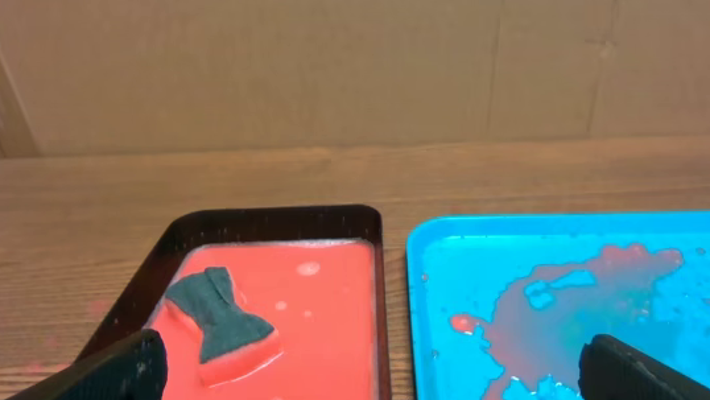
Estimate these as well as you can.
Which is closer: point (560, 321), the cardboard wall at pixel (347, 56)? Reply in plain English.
Point (560, 321) is nearer the lens.
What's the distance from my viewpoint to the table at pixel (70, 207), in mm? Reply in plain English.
It's 513 millimetres away.
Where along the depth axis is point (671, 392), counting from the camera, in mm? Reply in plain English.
I'd estimate 66 millimetres.
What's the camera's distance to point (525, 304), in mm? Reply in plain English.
Somewhere near 326 millimetres.
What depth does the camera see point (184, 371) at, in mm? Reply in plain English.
Its depth is about 293 millimetres.
